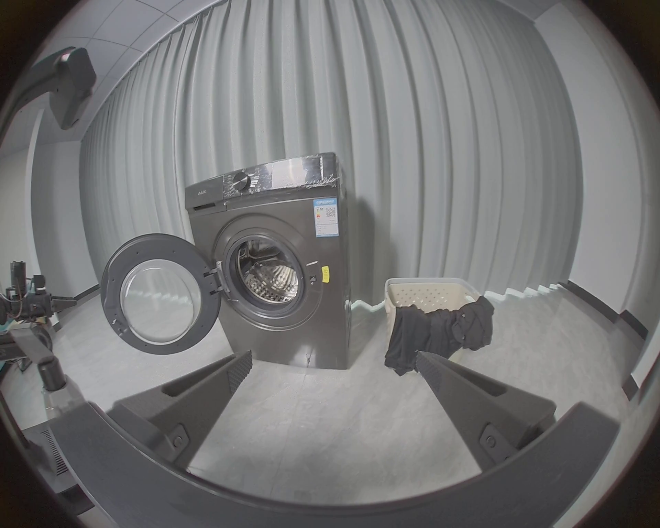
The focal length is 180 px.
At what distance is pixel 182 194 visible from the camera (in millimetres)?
1052

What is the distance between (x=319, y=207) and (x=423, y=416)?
80.5cm

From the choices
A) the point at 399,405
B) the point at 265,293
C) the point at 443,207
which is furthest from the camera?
the point at 443,207

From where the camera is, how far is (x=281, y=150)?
0.953 m

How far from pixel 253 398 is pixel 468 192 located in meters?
1.550

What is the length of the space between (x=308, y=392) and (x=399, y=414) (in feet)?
1.202

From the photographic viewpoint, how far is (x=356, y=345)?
2.892 feet

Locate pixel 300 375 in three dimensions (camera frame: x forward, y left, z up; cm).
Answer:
(72.3, 13.4, -50.6)

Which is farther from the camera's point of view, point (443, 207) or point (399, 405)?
point (443, 207)

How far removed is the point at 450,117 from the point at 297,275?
4.091 ft

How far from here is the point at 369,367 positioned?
2.410 ft

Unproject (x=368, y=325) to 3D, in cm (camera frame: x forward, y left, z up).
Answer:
(103.0, -23.1, -37.0)

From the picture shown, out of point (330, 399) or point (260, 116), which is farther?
point (260, 116)

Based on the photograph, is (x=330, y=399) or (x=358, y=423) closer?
(x=358, y=423)

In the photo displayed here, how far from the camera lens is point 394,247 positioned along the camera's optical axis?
110.4 cm

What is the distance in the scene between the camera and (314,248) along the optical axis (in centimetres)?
54.7

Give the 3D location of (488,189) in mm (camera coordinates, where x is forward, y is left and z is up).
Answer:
(851, -1008, 475)

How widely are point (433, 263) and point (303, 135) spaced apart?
110.7cm

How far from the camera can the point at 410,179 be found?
0.904 meters

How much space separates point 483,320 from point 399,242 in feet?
2.251

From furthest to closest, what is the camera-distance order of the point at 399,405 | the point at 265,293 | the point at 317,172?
the point at 265,293 → the point at 399,405 → the point at 317,172

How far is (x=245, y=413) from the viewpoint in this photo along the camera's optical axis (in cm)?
53.2

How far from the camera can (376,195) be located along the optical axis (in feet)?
3.070
